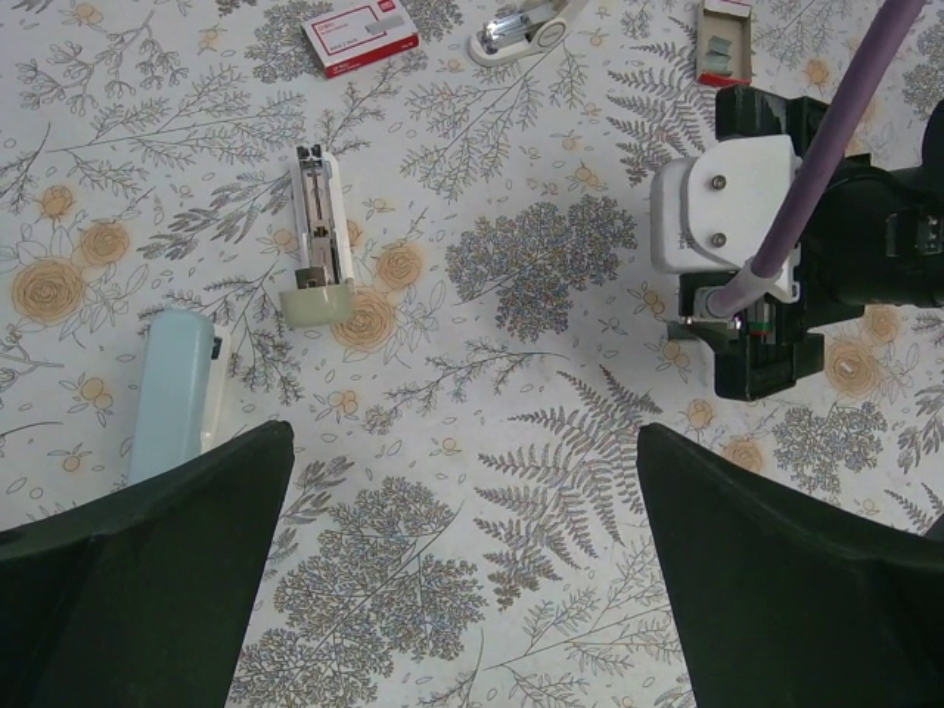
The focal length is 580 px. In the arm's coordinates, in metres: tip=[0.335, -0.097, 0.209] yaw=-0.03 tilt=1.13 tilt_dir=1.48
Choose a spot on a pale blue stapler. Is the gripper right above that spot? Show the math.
Pale blue stapler: at (188, 350)
Going straight down, the gripper lands at: (426, 475)
Error right in the picture ~ -0.125 m
Error up in the picture ~ 0.059 m
Picture right, in the arm's axes = (cos(yaw), sin(yaw)) = (cos(-0.03), sin(-0.03)) = (1.000, -0.030)
Picture up, in the arm's axes = (-sin(yaw), cos(yaw)) = (0.030, 1.000)
Move = error right * picture right + error up * picture up = -0.125 * (1.000, -0.030) + 0.059 * (0.030, 1.000) = (-0.123, 0.063) m
Goal = tip + move = (0.335, -0.097) + (-0.123, 0.063) = (0.212, -0.034) m
Length of the move = sqrt((-0.123)**2 + 0.063**2) = 0.138 m
Lined up (within 0.02 m)? 0.138 >= 0.02, so no
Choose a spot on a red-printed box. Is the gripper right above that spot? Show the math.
Red-printed box: at (365, 33)
Going straight down, the gripper lands at: (426, 475)
Error right in the picture ~ -0.048 m
Error up in the picture ~ 0.286 m
Picture right, in the arm's axes = (cos(yaw), sin(yaw)) = (cos(-0.03), sin(-0.03)) = (1.000, -0.030)
Picture up, in the arm's axes = (-sin(yaw), cos(yaw)) = (0.030, 1.000)
Move = error right * picture right + error up * picture up = -0.048 * (1.000, -0.030) + 0.286 * (0.030, 1.000) = (-0.039, 0.287) m
Goal = tip + move = (0.335, -0.097) + (-0.039, 0.287) = (0.296, 0.190) m
Length of the move = sqrt((-0.039)**2 + 0.287**2) = 0.290 m
Lined up (within 0.02 m)? 0.290 >= 0.02, so no
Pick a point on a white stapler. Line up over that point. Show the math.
White stapler: at (533, 30)
Going straight down, the gripper lands at: (426, 475)
Error right in the picture ~ 0.065 m
Error up in the picture ~ 0.297 m
Picture right, in the arm's axes = (cos(yaw), sin(yaw)) = (cos(-0.03), sin(-0.03)) = (1.000, -0.030)
Picture up, in the arm's axes = (-sin(yaw), cos(yaw)) = (0.030, 1.000)
Move = error right * picture right + error up * picture up = 0.065 * (1.000, -0.030) + 0.297 * (0.030, 1.000) = (0.074, 0.295) m
Goal = tip + move = (0.335, -0.097) + (0.074, 0.295) = (0.409, 0.198) m
Length of the move = sqrt(0.074**2 + 0.295**2) = 0.304 m
Lined up before the move (within 0.02 m)? 0.304 >= 0.02, so no
